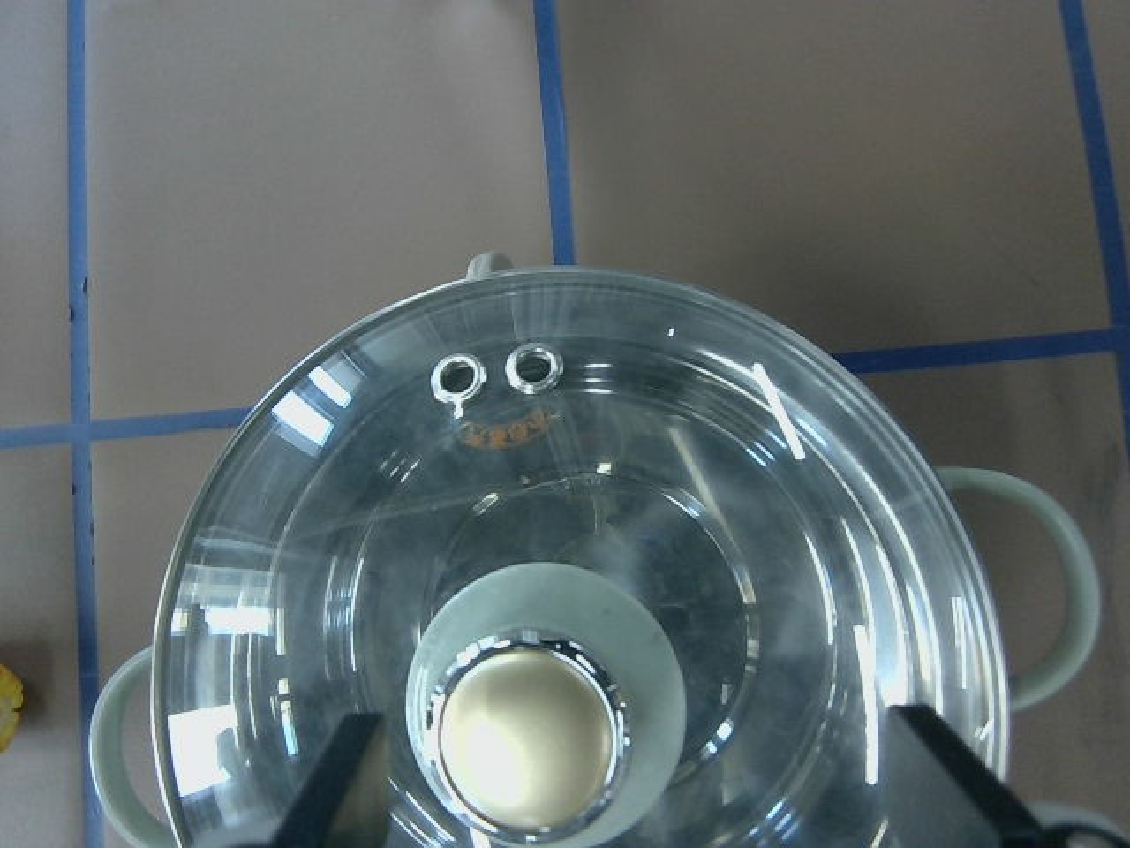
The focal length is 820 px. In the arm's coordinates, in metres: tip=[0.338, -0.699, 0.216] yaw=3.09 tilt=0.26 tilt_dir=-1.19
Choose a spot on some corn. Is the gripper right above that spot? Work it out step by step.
Corn: pixel (9, 684)
Going straight down, the gripper lands at: (638, 690)
Error right in the picture ~ -0.302 m
Error up in the picture ~ -0.027 m
Picture right, in the arm's axes = (cos(yaw), sin(yaw)) = (cos(3.09), sin(3.09)) = (-0.999, 0.052)
Picture up, in the arm's axes = (-sin(yaw), cos(yaw)) = (-0.052, -0.999)
Move = error right * picture right + error up * picture up = -0.302 * (-0.999, 0.052) + (-0.027) * (-0.052, -0.999) = (0.303, 0.011) m
Goal = tip + move = (0.338, -0.699) + (0.303, 0.011) = (0.641, -0.688) m
Distance to move = sqrt(0.303**2 + 0.011**2) = 0.303 m
Lined up (within 0.02 m)? 0.303 >= 0.02, so no
